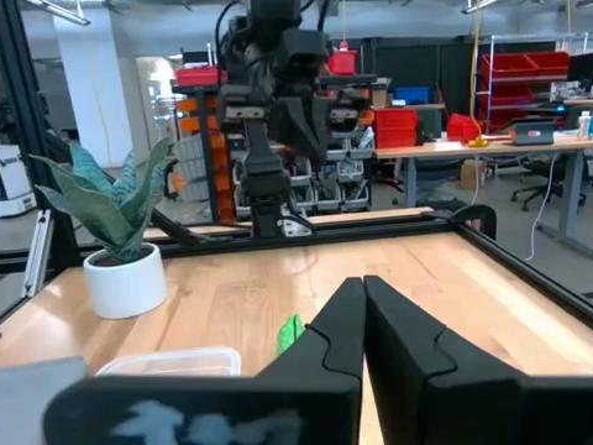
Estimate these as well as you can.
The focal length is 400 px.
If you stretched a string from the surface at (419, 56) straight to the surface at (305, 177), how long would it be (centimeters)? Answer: 208 cm
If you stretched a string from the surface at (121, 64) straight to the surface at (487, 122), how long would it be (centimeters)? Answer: 405 cm
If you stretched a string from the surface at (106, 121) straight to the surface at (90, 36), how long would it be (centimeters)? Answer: 92 cm
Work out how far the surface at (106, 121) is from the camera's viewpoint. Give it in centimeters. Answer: 479 cm
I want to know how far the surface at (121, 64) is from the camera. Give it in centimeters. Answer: 473 cm
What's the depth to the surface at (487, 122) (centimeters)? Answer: 356 cm
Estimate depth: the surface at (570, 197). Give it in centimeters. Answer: 260 cm
